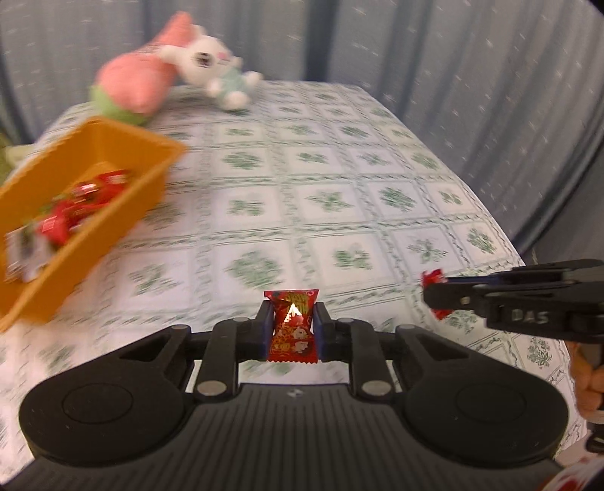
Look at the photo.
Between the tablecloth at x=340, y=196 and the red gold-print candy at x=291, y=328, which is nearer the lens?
That would be the red gold-print candy.

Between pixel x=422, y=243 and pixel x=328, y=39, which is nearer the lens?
That would be pixel x=422, y=243.

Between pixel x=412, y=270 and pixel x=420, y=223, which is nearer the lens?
That would be pixel x=412, y=270.

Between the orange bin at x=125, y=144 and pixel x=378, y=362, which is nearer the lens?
That would be pixel x=378, y=362.

